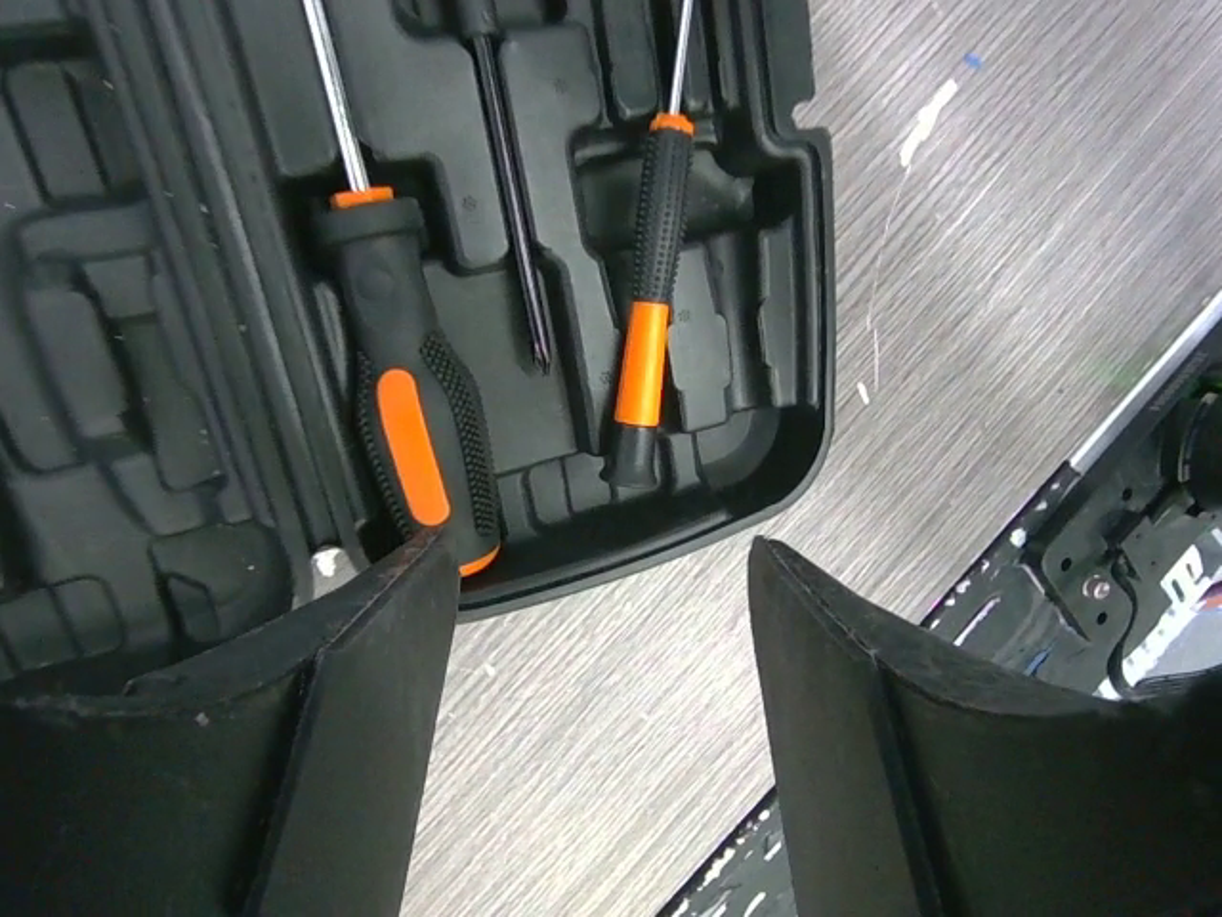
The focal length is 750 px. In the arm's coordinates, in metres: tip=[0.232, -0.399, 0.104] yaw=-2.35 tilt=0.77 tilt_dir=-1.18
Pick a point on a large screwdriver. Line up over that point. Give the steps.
Large screwdriver: pixel (422, 411)
Spot straight below the gripper: (517, 476)
Gap right in the image ≈ -0.028 m
Gap up in the image ≈ 0.021 m
Image right, in the arm's axes = (cos(yaw), sin(yaw)) = (cos(-2.35), sin(-2.35)) = (-0.703, -0.711)
Image up, in the arm's axes = (-sin(yaw), cos(yaw)) = (0.711, -0.703)
Move = gap right * image right + gap up * image up = -0.028 * (-0.703, -0.711) + 0.021 * (0.711, -0.703) = (0.035, 0.005) m
New position = tip + move = (0.232, -0.399) + (0.035, 0.005) = (0.267, -0.394) m
Distance to move = sqrt(0.035^2 + 0.005^2) = 0.035 m
Lined up before moving (within 0.02 m)? 0.035 >= 0.02, so no
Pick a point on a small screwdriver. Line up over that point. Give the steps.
Small screwdriver: pixel (669, 148)
Spot straight below the gripper: (517, 476)
Gap right in the image ≈ 0.033 m
Gap up in the image ≈ 0.086 m
Image right, in the arm's axes = (cos(yaw), sin(yaw)) = (cos(-2.35), sin(-2.35)) = (-0.703, -0.711)
Image up, in the arm's axes = (-sin(yaw), cos(yaw)) = (0.711, -0.703)
Move = gap right * image right + gap up * image up = 0.033 * (-0.703, -0.711) + 0.086 * (0.711, -0.703) = (0.038, -0.084) m
New position = tip + move = (0.232, -0.399) + (0.038, -0.084) = (0.270, -0.483) m
Distance to move = sqrt(0.038^2 + (-0.084)^2) = 0.092 m
Lined up before moving (within 0.02 m)? 0.092 >= 0.02, so no
